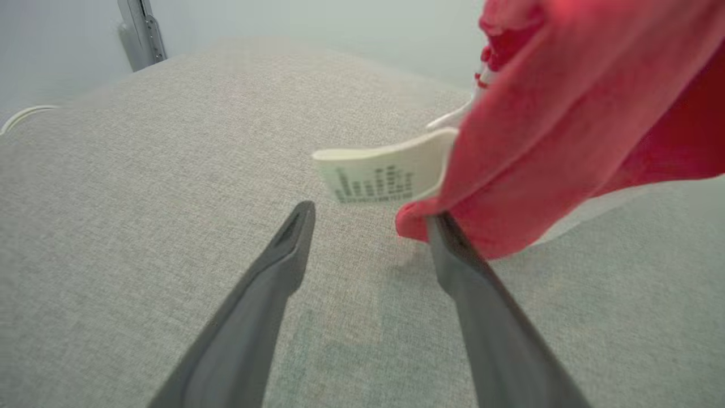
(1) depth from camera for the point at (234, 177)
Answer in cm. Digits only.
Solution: 19.7
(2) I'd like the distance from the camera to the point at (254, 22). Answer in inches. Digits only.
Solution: 27.1
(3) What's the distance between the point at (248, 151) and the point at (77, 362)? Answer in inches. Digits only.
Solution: 6.2
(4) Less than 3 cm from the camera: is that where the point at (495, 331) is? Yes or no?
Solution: No
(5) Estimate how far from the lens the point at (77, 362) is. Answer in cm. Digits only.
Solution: 12.0
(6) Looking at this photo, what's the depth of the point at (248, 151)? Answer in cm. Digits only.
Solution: 21.7
